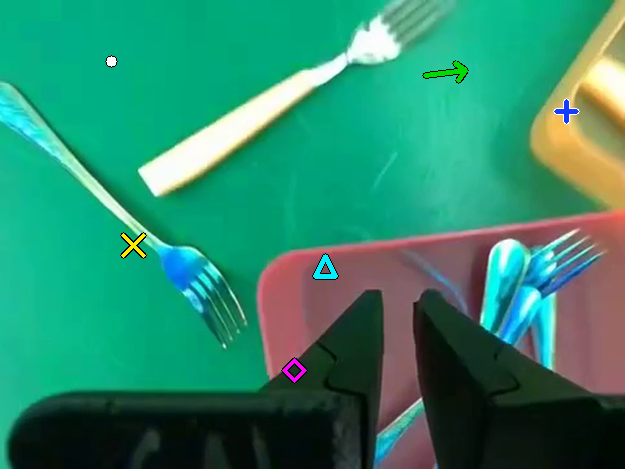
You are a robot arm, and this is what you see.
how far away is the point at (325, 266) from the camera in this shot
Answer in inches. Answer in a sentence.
Seen from the camera, the point at (325, 266) lies at a depth of 9.8 inches.
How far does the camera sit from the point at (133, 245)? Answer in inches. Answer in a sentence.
From where the picture was taken, the point at (133, 245) is about 10.4 inches away.
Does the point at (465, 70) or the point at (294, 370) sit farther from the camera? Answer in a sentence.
As for the point at (465, 70) and the point at (294, 370), the farther away is the point at (465, 70).
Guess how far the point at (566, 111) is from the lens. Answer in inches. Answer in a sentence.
In camera coordinates, the point at (566, 111) has a depth of 8.6 inches.
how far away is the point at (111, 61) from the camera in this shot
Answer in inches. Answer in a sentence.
Relative to the camera, the point at (111, 61) sits at a depth of 10.3 inches.
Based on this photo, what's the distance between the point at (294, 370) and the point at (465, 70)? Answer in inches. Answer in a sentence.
The point at (294, 370) and the point at (465, 70) are 8.9 inches apart.
